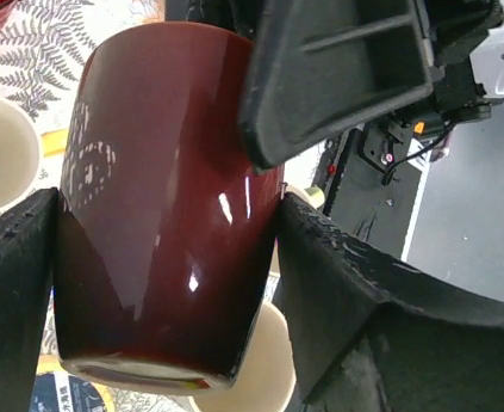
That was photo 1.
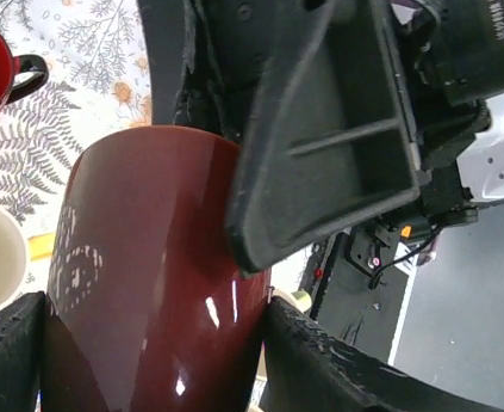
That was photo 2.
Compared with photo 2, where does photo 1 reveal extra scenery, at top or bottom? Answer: bottom
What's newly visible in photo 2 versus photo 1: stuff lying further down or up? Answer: up
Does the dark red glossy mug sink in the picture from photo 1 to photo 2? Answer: yes
